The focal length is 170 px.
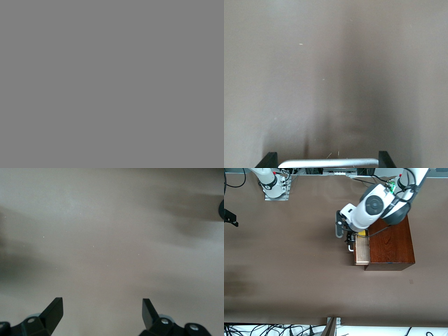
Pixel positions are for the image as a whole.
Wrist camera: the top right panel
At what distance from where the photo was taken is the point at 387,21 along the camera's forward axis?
47.5cm

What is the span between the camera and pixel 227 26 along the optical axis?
1.363 ft

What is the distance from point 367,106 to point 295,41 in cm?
23.9

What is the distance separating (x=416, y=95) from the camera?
448 mm

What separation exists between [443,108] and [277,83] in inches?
17.11

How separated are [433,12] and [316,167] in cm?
52.9

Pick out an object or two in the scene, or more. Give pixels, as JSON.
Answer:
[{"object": "handle", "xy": [329, 163]}]

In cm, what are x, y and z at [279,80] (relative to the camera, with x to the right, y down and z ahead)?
(-13.4, -0.8, 41.0)

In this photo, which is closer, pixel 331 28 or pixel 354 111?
pixel 354 111

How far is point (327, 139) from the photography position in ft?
1.312

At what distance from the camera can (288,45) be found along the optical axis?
0.427 meters

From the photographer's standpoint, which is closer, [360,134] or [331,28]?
[360,134]

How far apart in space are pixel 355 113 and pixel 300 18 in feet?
0.908

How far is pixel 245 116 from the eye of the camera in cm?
38.6

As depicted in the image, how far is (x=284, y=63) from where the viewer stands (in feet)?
1.373

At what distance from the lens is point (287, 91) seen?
408 mm

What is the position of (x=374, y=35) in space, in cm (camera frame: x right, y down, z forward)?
(10.3, -12.9, 46.3)

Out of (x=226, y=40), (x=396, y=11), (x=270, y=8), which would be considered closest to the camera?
(x=226, y=40)
